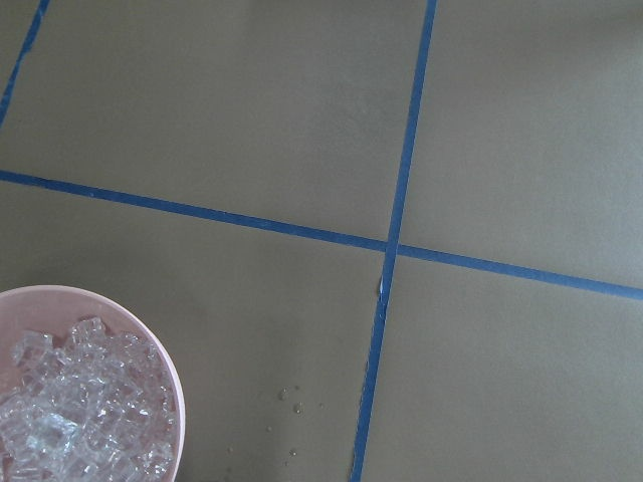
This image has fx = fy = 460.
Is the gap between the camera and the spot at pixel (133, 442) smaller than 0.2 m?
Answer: No.
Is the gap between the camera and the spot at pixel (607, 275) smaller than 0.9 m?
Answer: Yes.
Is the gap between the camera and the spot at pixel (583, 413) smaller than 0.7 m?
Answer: Yes.
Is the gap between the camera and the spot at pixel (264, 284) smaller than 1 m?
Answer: Yes.
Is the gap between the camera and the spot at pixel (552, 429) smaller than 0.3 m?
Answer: No.
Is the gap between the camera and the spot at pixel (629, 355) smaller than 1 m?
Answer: Yes.
